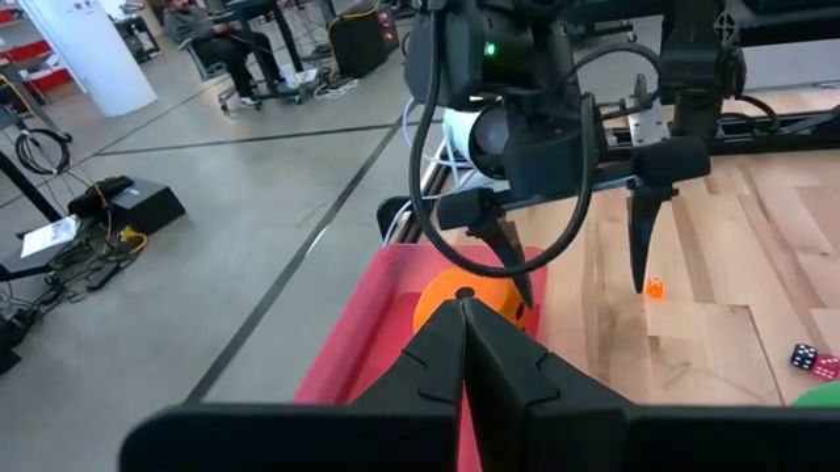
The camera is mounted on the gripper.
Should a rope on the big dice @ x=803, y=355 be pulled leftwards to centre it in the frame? yes
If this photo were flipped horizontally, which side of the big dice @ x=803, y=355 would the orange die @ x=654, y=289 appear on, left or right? right
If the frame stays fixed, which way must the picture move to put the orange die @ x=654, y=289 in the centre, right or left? left
